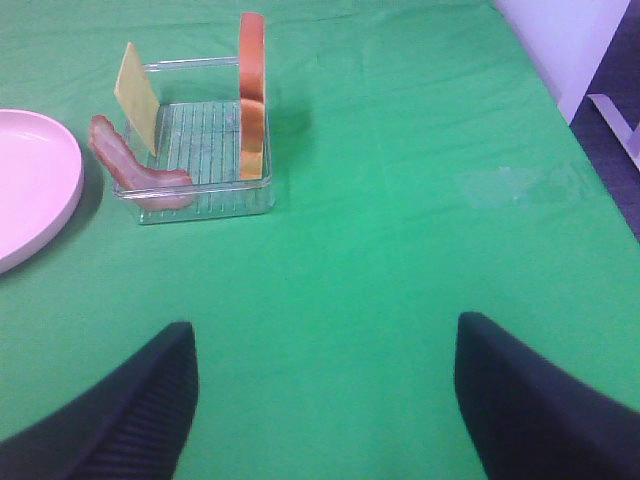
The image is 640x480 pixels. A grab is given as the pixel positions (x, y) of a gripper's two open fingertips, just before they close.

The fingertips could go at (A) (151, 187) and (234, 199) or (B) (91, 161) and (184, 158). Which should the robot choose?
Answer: B

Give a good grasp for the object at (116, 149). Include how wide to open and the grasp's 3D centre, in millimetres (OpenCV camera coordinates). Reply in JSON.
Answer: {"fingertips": [[193, 222], [198, 164]], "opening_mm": 72, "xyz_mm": [-114, -28, 461]}

